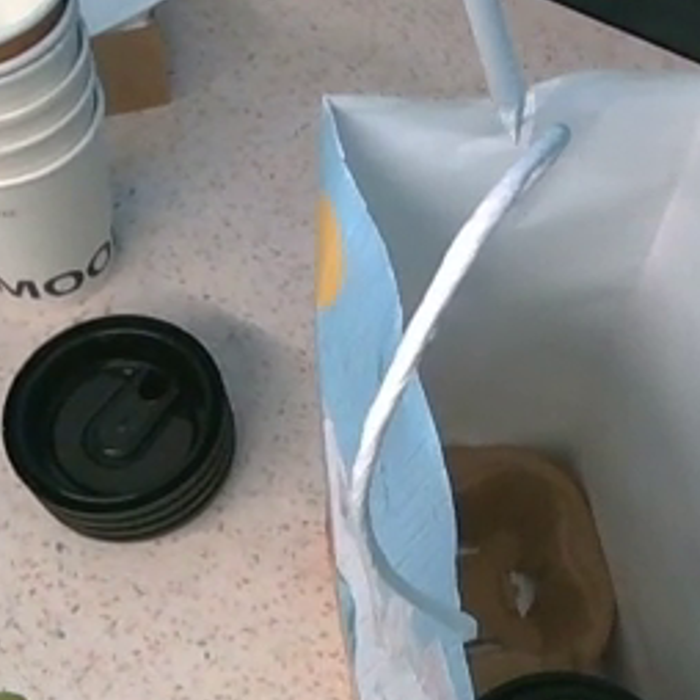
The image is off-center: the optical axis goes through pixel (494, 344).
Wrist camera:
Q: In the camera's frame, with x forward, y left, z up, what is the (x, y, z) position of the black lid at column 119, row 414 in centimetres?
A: (45.9, 16.0, -3.0)
